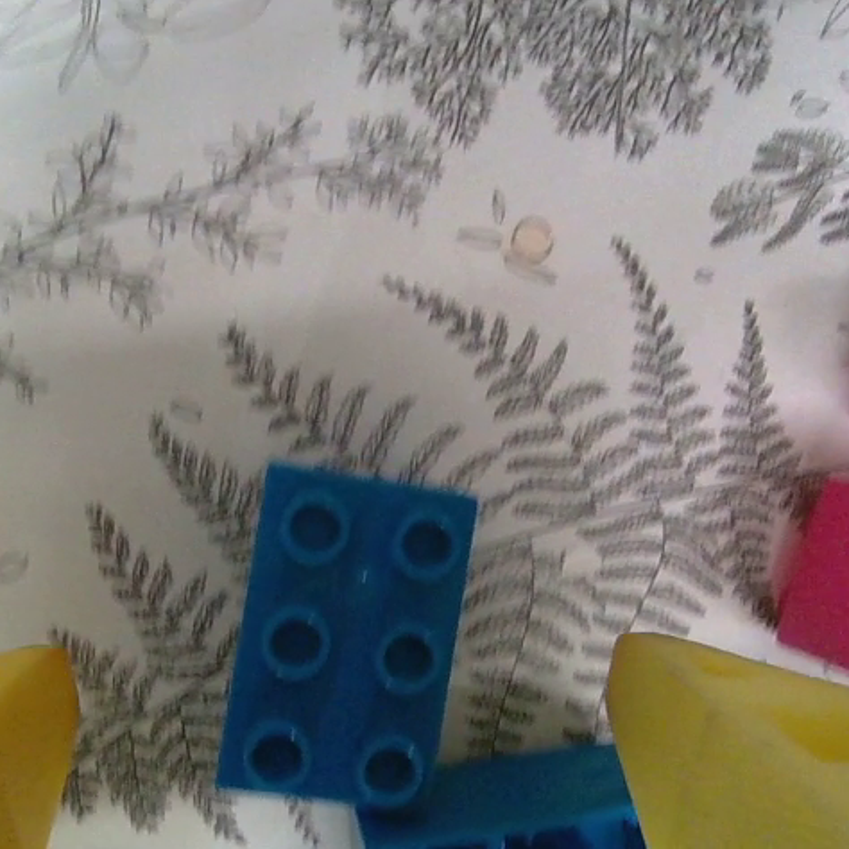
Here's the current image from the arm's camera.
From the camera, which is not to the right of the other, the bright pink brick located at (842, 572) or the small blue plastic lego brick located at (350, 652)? the small blue plastic lego brick
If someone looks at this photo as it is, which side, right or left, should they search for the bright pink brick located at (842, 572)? right
